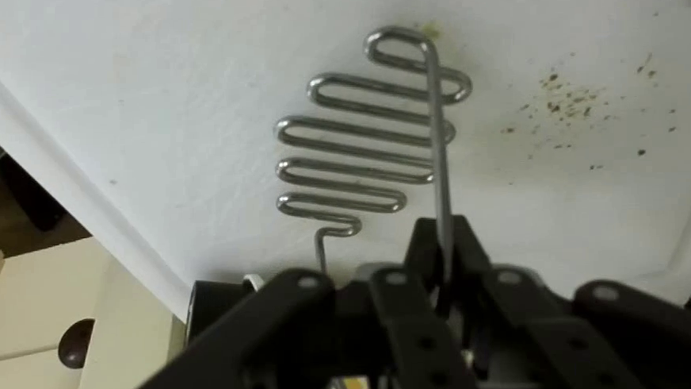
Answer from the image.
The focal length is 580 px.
camera depth of the white board located at (196, 64): 18.3 centimetres.
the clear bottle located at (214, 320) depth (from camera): Not in this picture.
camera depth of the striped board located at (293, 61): No striped board visible.
